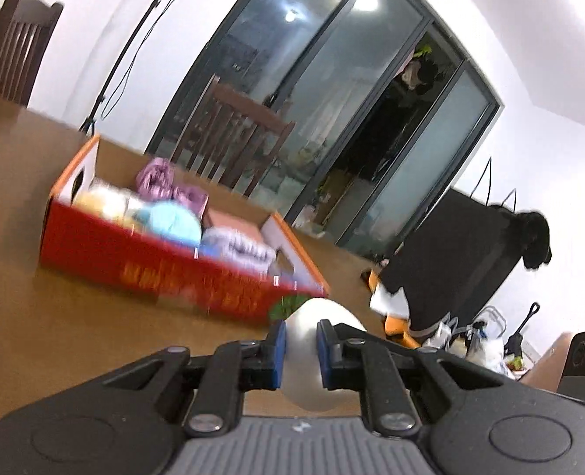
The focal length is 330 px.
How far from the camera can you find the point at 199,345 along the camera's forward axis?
29.2 cm

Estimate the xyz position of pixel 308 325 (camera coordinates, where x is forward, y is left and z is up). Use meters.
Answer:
(0.146, -0.007, -0.040)

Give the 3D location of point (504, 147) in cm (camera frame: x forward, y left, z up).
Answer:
(260.4, -203.9, 89.5)

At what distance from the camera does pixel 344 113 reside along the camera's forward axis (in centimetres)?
220.6

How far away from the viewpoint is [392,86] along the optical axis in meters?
2.351

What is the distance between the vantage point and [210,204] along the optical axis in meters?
0.516

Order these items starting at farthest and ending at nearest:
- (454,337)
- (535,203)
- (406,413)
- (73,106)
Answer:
(535,203), (73,106), (454,337), (406,413)

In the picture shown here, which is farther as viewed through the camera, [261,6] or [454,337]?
[261,6]

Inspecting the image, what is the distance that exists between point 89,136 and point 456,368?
2.301 ft

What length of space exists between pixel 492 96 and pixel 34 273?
3287 millimetres

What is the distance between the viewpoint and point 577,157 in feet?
6.651

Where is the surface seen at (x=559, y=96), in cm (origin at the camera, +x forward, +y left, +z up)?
(205.5, -244.9, 134.5)

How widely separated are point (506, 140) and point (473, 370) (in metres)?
3.382

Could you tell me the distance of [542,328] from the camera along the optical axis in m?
1.958

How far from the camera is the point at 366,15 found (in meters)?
1.849

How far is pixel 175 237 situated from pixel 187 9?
5.615 ft

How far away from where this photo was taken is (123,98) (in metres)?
1.573

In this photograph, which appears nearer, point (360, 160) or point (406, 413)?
point (406, 413)

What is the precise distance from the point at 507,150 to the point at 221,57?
263.6 centimetres

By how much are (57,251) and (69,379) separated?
12.4cm

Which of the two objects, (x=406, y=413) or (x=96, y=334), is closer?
(x=406, y=413)

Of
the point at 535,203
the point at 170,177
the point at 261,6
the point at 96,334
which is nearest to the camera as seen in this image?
the point at 96,334

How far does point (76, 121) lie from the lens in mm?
1524
